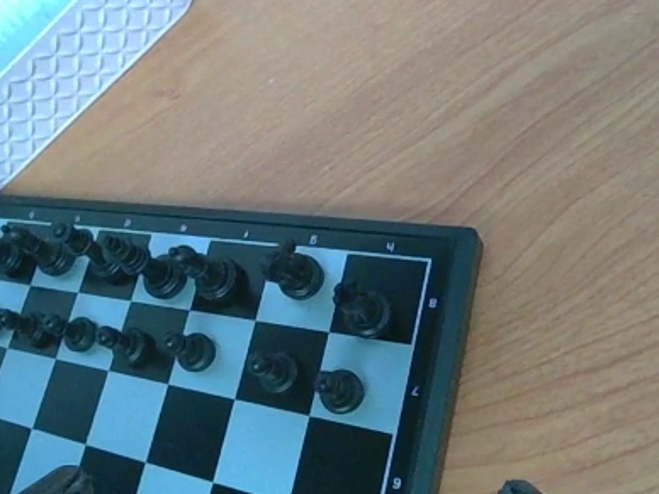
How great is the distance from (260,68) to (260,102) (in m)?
0.020

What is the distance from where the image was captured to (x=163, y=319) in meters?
0.275

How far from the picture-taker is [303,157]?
30.2cm

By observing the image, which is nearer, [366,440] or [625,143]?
[366,440]

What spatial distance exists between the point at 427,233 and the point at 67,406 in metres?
0.168

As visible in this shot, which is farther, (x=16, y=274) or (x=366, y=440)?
(x=16, y=274)

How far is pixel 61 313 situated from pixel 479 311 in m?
0.184

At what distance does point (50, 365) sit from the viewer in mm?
287

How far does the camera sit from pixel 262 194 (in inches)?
11.91

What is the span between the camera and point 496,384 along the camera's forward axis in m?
0.236

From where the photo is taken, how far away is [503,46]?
0.287 metres

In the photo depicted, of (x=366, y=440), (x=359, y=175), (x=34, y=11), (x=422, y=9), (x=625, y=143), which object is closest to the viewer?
(x=366, y=440)

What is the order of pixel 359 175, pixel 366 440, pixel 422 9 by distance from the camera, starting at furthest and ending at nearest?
pixel 422 9 > pixel 359 175 > pixel 366 440

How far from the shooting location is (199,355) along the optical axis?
25.6 centimetres

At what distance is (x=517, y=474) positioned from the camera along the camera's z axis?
22.2 cm

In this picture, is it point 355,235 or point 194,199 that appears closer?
point 355,235

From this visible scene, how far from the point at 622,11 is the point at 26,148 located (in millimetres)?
299

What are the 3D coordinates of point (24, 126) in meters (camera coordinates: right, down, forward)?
(-0.164, -0.065, 0.350)

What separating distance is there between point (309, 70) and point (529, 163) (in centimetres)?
11.5

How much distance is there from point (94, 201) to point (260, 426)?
145 mm

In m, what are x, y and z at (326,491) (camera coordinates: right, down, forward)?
(-0.001, 0.084, 0.225)

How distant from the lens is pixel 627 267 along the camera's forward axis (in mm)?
236

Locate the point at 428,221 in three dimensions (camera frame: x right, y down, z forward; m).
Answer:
(0.039, -0.010, 0.268)
